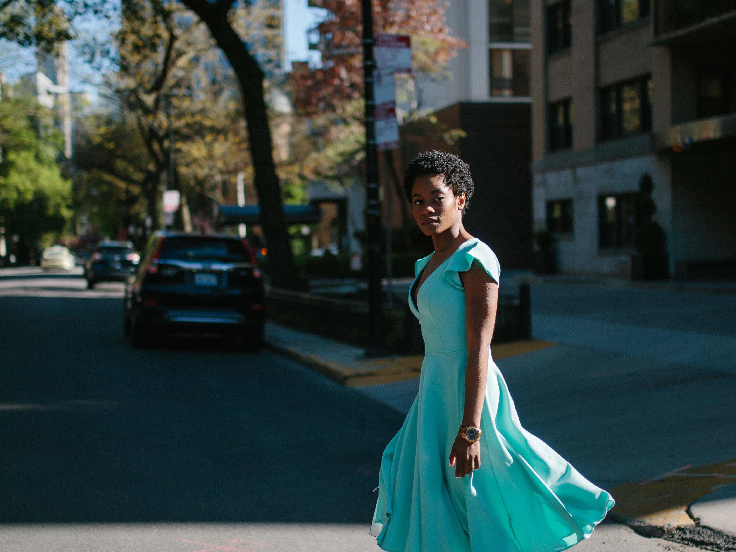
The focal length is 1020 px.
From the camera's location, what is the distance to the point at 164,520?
225 inches

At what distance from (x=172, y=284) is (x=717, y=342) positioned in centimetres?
747

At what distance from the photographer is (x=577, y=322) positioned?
1586cm

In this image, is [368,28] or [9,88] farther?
[9,88]

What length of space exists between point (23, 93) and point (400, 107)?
55.7 feet

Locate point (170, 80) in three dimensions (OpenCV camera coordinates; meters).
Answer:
(-8.44, -8.34, 43.58)

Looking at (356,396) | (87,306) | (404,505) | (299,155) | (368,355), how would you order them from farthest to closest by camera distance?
(299,155), (87,306), (368,355), (356,396), (404,505)

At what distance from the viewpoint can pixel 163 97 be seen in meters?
42.6

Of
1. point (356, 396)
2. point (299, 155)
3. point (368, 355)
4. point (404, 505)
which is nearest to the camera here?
point (404, 505)

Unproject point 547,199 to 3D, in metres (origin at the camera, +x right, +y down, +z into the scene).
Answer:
(5.56, -2.36, 32.10)

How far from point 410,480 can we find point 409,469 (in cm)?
4

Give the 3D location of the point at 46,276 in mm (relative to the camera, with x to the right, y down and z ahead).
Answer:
(-18089, 20, 56573)

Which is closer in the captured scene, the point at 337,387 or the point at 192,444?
the point at 192,444

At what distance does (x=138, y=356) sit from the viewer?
14.3 m

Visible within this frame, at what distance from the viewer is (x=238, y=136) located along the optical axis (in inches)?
2062

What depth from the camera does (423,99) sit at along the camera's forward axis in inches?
1920

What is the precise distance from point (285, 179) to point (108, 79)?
15.5 m

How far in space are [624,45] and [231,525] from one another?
24.5 meters

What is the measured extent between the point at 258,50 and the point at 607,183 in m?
18.6

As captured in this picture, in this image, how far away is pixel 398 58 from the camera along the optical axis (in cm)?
1353

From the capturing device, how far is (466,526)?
356 centimetres

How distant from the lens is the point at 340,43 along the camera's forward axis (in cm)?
4008

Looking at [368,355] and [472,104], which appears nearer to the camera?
[368,355]
